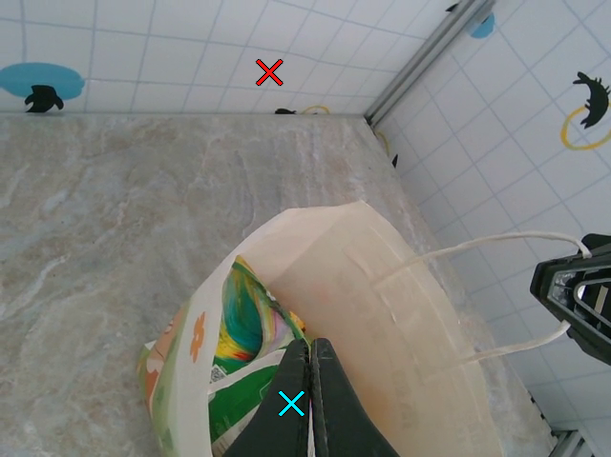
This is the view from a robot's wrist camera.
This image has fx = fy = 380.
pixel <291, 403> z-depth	6.3 centimeters.
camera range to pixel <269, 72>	60.7 centimeters.
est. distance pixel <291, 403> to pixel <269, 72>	61.8 centimeters.
